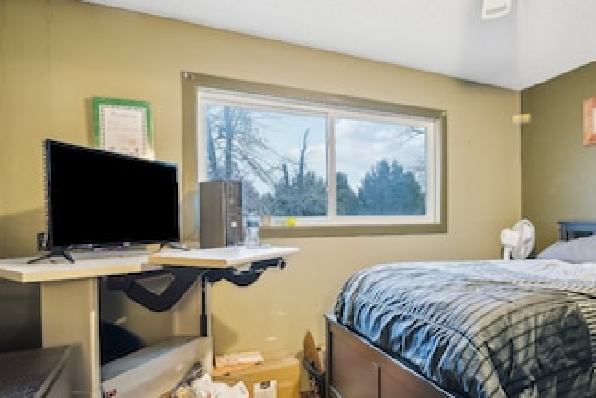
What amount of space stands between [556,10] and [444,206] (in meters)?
1.63

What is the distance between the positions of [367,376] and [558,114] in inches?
109

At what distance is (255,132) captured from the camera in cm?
311

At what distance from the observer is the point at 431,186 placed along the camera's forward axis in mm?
3385

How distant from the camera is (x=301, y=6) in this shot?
2529 mm

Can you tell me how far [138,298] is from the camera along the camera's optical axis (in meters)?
2.14

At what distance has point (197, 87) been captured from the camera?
2.90 metres

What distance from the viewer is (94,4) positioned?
2.82 meters

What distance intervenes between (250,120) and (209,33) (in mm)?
560

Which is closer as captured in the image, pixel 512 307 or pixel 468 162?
pixel 512 307

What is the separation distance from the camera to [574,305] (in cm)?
123

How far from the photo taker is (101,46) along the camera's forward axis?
280 cm

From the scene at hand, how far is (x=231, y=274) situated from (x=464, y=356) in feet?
4.28

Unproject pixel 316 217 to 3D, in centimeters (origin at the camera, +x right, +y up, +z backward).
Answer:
(18, -14, -316)

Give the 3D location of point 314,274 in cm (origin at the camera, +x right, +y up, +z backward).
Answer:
(16, -54, -300)

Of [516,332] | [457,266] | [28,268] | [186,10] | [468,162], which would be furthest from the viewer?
[468,162]

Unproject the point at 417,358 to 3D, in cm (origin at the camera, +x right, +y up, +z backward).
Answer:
(43, -57, -140)

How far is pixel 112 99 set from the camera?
109 inches

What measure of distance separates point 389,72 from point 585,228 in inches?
77.1

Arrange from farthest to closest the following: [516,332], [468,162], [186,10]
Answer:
[468,162], [186,10], [516,332]

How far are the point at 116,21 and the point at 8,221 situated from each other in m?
1.22

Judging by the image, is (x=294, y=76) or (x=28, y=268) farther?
(x=294, y=76)

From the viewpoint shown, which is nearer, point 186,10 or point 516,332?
point 516,332
